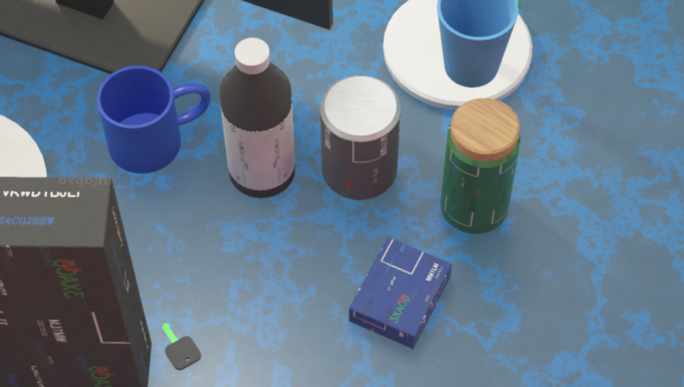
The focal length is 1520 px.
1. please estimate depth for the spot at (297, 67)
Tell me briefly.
Looks like 1.55 metres.
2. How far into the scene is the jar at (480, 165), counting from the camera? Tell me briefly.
The jar at (480, 165) sits about 1.34 metres away.
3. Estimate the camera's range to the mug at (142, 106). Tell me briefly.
Approximately 1.51 metres.
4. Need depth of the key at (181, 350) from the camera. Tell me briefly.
Somewhere near 1.38 metres.
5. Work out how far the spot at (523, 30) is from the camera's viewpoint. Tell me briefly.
That's 1.56 metres.
